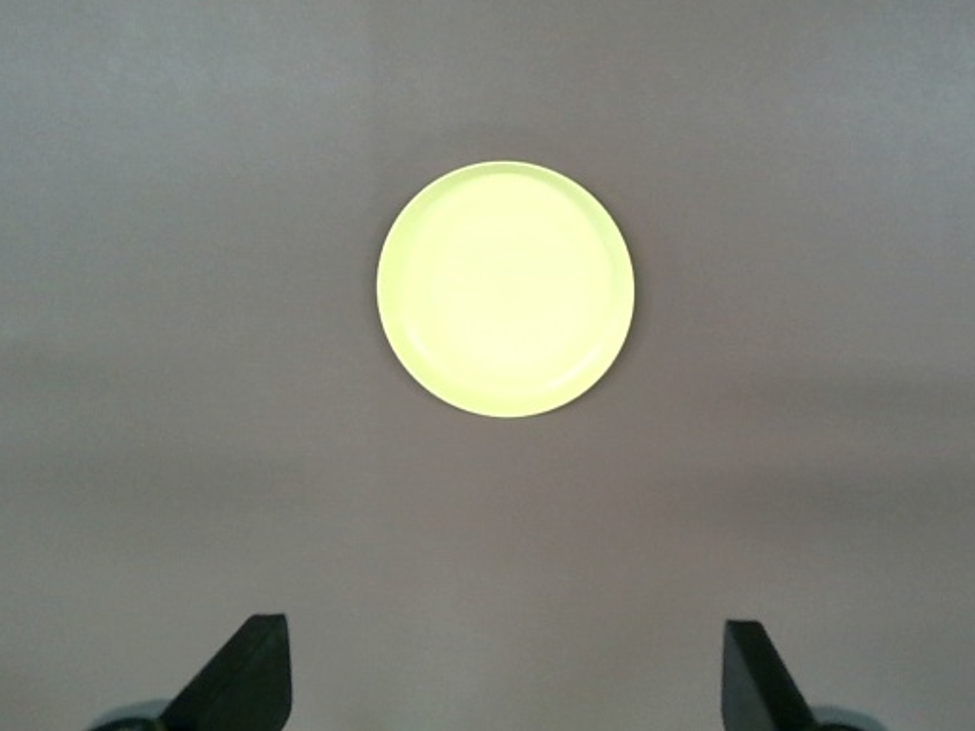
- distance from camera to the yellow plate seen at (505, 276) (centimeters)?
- 54.3 centimeters
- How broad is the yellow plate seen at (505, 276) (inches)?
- 7.3 inches
